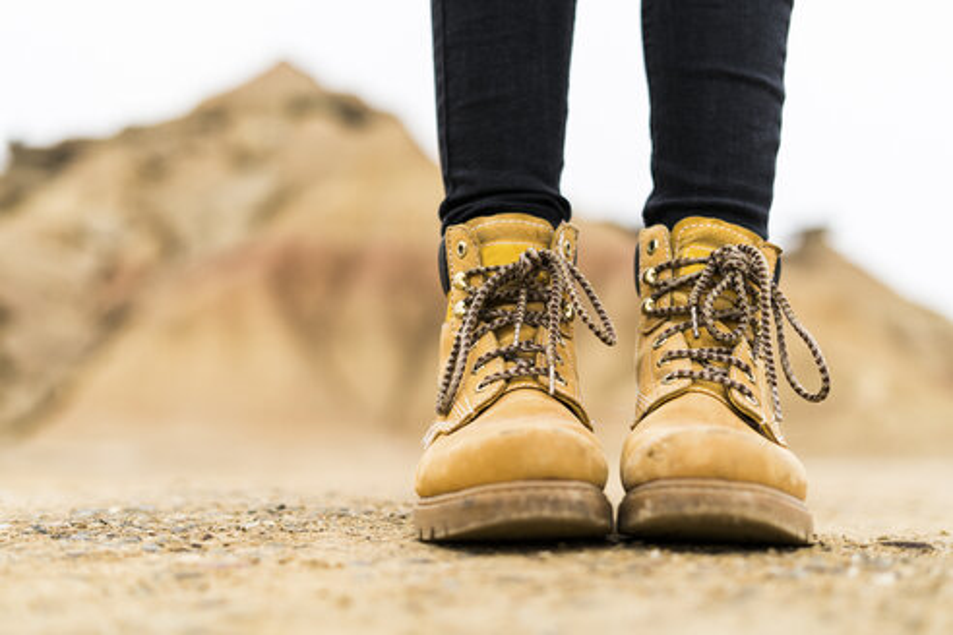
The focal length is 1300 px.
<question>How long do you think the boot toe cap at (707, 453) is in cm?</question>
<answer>9.5</answer>
